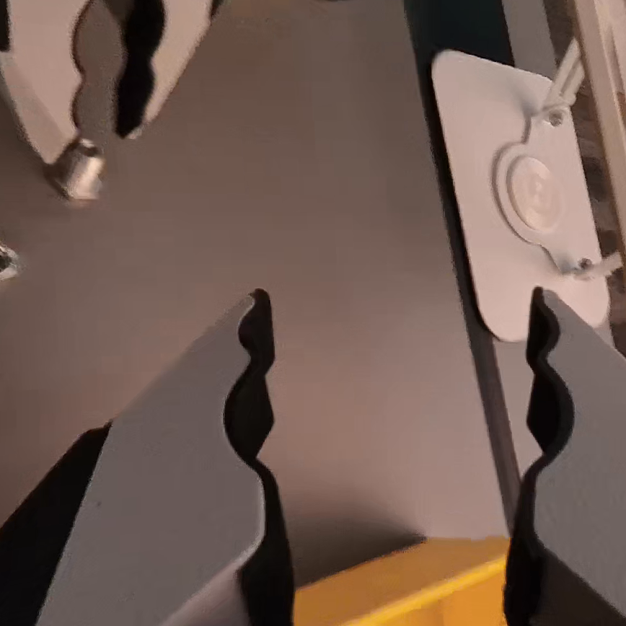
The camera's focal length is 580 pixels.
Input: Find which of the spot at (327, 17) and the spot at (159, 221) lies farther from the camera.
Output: the spot at (327, 17)
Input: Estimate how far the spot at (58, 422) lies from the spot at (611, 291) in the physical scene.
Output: 1786 millimeters
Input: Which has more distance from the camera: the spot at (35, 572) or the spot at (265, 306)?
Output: the spot at (265, 306)
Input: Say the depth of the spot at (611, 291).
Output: 1711 millimeters
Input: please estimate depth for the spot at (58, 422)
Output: 275 millimeters
